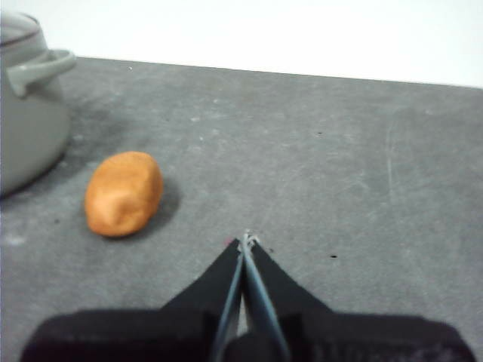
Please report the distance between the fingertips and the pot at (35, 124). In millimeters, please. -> 284 millimeters
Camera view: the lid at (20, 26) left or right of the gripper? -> left
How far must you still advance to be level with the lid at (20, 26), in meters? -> 0.261 meters
